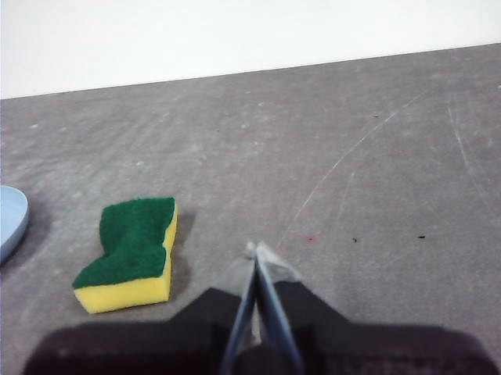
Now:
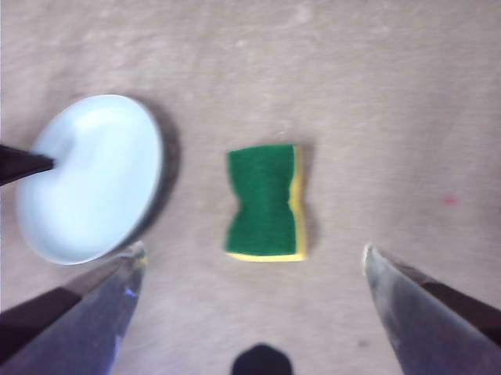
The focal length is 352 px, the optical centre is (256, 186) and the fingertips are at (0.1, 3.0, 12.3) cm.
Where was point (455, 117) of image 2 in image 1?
[309, 190]
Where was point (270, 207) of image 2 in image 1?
[140, 241]
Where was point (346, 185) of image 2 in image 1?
[220, 239]
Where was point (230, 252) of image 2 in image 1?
[79, 286]
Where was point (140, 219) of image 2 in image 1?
out of view
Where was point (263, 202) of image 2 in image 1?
[133, 235]
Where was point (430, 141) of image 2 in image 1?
[292, 204]
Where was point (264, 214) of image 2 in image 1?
[133, 245]
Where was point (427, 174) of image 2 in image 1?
[292, 224]
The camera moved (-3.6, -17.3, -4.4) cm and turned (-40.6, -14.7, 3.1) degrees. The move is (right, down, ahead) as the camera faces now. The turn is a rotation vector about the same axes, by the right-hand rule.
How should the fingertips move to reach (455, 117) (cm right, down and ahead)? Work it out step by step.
Match in image 1: (309, 190)
Lens distortion: small
With the camera's turn undone = (309, 190) rotated by (40.6, 14.7, -3.1) degrees = (438, -134)
Parallax in y = -134 - 117 = -251 px
Pixels from centre = -134 - 186 = -320 px
Depth = (focal length · move down - pixels from centre · move ahead) / parallax = (352 · (-17.3) - (-320) · (-4.4)) / (-251) = (-6089.6 - 1408) / (-251) = -7497.6 / (-251) = 29.9 cm
Right of the camera = (x - centre x) · depth / focal length = (455 - 256) · 29.9 / 352 = 16.9 cm
Down from the camera = (y - centre y) · depth / focal length = (117 - 186) · 29.9 / 352 = -5.9 cm
From the fingertips = (right, down, depth) - fingertips = (16.9, -5.9, 29.9) - (0.1, 3.0, 12.3) = (16.8, -8.9, 17.6) cm
Between the fingers? no
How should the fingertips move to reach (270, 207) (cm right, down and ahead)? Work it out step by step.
Match in image 1: (140, 241)
Lens distortion: small
With the camera's turn undone = (140, 241) rotated by (40.6, 14.7, -3.1) degrees = (224, -24)
Parallax in y = -24 - 207 = -231 px
Pixels from centre = -24 - 186 = -210 px
Depth = (focal length · move down - pixels from centre · move ahead) / parallax = (352 · (-17.3) - (-210) · (-4.4)) / (-231) = (-6089.6 - 924) / (-231) = -7013.6 / (-231) = 30.4 cm
Right of the camera = (x - centre x) · depth / focal length = (270 - 256) · 30.4 / 352 = 1.2 cm
Down from the camera = (y - centre y) · depth / focal length = (207 - 186) · 30.4 / 352 = 1.8 cm
From the fingertips = (right, down, depth) - fingertips = (1.2, 1.8, 30.4) - (0.1, 3.0, 12.3) = (1.1, -1.2, 18.1) cm
Between the fingers? no
